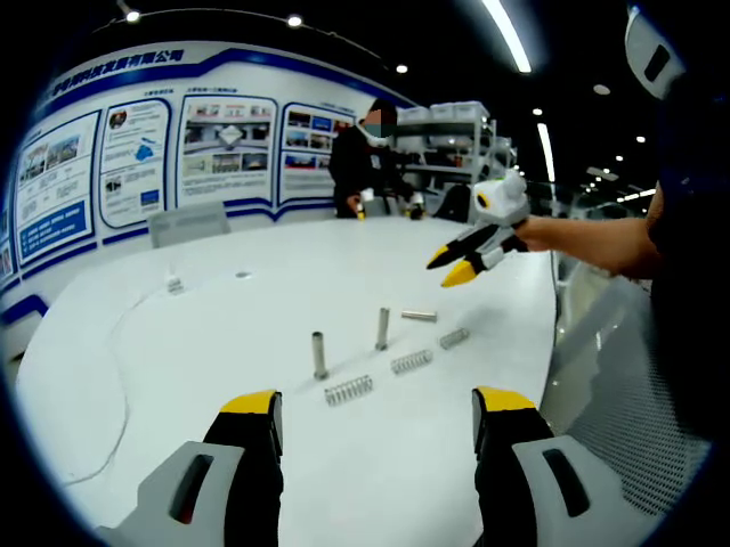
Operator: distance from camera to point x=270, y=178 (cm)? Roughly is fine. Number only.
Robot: 200
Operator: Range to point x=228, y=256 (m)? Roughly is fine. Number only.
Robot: 0.63
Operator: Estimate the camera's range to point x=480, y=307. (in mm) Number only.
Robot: 441
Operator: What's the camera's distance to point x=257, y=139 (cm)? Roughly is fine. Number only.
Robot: 174
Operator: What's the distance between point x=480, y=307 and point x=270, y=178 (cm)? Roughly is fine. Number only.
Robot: 220
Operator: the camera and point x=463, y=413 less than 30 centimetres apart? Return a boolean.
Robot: True
